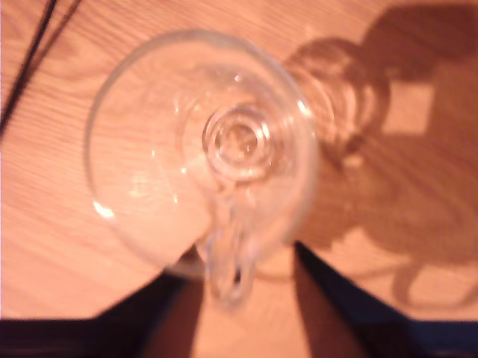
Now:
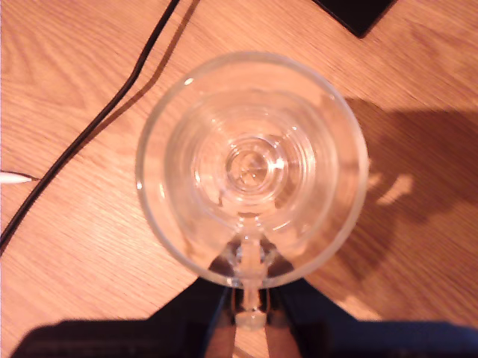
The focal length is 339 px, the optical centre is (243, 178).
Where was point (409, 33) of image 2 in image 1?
out of view
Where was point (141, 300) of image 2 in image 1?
[125, 226]
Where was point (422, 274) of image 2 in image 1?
[408, 153]
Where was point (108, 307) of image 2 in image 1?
[95, 238]
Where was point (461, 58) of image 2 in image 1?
out of view
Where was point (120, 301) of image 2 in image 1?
[105, 230]
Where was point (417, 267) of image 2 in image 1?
[402, 146]
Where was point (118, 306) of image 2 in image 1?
[104, 235]
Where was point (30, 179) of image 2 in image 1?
out of view
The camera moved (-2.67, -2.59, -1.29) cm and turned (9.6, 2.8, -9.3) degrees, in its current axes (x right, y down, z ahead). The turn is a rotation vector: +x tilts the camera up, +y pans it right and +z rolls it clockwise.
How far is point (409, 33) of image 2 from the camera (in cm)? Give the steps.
Match in image 1: out of view, so can't triangulate
Depth by eye ~ 20.8 cm
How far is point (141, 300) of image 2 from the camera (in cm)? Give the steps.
Match in image 1: (125, 226)
Lens distortion: small
With the camera's turn undone = (125, 226) rotated by (-9.6, -2.8, 9.3) degrees = (90, 265)
Shift in x = 90 - 141 = -51 px
Pixels from centre = 90 - 243 = -153 px
Depth = (focal length * move right - pixels from centre * move ahead) / shift = (339 * (-2.67) - (-153) * (-1.29)) / (-51) = (-905.13 - 197.37) / (-51) = -1102.5 / (-51) = 21.6 cm
